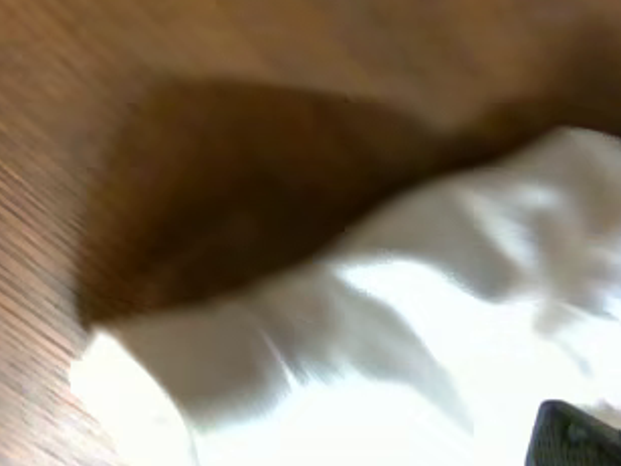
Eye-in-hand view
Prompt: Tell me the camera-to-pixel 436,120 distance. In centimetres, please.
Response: Roughly 11.9 cm

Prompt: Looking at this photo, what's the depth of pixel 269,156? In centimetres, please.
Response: Roughly 11.3 cm

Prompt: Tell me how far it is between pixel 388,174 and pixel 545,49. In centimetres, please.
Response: Roughly 3.4 cm

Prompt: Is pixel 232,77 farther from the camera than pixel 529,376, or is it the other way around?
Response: Pixel 529,376

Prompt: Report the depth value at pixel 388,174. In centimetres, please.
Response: Roughly 12.2 cm

